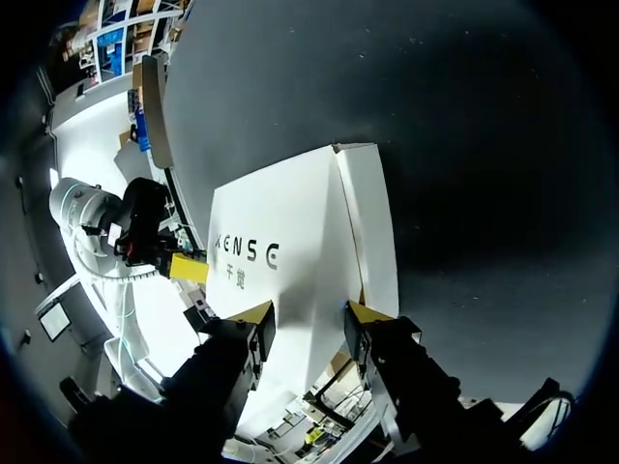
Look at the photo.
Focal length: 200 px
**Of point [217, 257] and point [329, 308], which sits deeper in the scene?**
Given point [217, 257] and point [329, 308], the farther one from the lens is point [217, 257].

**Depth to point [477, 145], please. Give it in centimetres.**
The depth of point [477, 145] is 7.0 cm.

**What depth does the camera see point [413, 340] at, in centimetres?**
The distance from the camera to point [413, 340] comes out to 6.9 cm.

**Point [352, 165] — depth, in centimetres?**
Point [352, 165] has a depth from the camera of 10.1 cm.

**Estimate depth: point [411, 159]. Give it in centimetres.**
The camera is separated from point [411, 159] by 10.1 cm.

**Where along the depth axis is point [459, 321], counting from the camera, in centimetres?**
The picture puts point [459, 321] at a depth of 11.3 cm.

